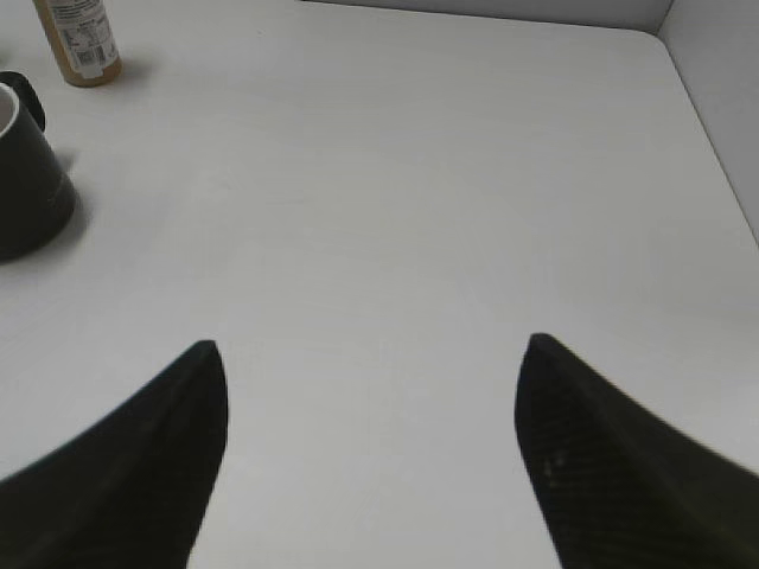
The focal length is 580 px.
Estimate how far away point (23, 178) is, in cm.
35.8
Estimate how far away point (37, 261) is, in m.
0.39
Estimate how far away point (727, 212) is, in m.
0.46
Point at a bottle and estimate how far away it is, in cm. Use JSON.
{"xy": [77, 29], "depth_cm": 47.4}
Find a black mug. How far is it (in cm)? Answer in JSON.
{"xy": [38, 200], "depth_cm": 37.8}
